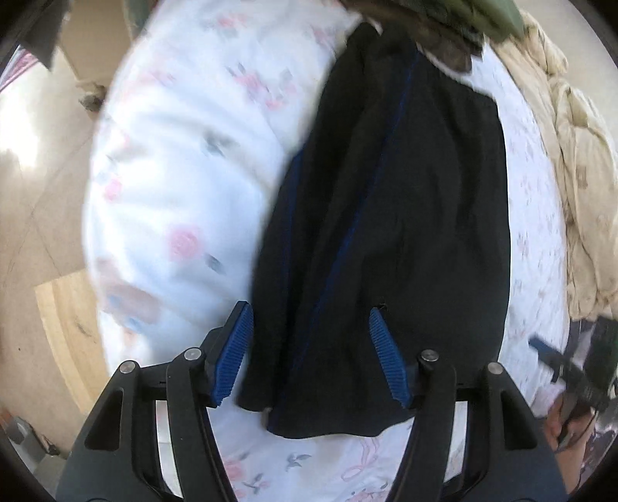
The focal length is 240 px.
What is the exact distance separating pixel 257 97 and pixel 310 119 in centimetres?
4.2

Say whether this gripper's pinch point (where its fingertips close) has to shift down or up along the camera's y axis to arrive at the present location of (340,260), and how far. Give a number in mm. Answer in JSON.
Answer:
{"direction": "up", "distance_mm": 28}

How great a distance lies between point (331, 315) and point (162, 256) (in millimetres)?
96

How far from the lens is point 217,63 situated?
129 mm

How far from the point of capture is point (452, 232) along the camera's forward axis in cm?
17.0

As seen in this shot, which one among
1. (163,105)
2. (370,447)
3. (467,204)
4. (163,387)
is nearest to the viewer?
(163,387)

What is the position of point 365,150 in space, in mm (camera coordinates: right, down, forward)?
(36, -64, 143)

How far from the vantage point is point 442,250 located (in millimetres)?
164

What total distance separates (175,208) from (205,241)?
0.024 meters

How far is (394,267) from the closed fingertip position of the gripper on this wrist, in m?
0.063

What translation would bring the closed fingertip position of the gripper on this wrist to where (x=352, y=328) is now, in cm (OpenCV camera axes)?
(2.6, 1.3, 0.6)

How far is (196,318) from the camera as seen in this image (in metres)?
0.107

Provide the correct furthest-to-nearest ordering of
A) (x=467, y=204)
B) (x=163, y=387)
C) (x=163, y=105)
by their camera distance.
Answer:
(x=467, y=204)
(x=163, y=105)
(x=163, y=387)

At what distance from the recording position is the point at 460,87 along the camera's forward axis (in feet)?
0.646

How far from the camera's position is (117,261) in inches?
3.63

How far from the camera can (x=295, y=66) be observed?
155 millimetres

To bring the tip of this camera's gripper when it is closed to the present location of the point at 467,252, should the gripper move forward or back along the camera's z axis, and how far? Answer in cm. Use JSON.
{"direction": "forward", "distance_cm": 4.5}

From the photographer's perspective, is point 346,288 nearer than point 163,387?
No

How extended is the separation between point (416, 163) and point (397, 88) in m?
0.068

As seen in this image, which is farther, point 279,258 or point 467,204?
point 467,204

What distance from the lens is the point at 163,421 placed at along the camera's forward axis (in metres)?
0.088

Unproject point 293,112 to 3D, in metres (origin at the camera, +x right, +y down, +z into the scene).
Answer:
(-0.012, -0.097, 0.150)

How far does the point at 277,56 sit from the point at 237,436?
0.927 ft

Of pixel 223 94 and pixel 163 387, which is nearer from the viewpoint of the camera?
pixel 163 387

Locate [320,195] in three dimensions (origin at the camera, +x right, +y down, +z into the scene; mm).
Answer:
(6, -31, 139)

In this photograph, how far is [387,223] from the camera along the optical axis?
146 millimetres

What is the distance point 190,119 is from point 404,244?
0.529 ft
